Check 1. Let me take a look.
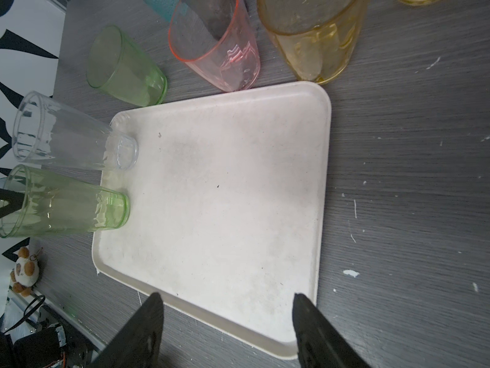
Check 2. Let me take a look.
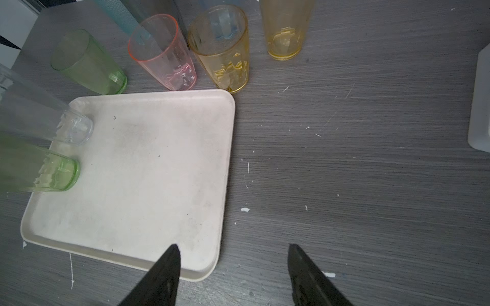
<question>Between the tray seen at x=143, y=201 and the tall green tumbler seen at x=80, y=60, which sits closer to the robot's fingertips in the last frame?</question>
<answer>The tray.</answer>
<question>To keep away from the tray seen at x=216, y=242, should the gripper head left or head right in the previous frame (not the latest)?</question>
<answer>Right.</answer>
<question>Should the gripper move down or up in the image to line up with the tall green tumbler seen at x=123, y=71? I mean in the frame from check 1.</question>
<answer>Up.</answer>
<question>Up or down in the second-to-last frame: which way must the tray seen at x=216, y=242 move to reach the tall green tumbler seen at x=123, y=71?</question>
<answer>Up.</answer>
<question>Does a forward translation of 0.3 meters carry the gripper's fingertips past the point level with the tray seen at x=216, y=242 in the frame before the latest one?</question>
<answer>Yes.</answer>
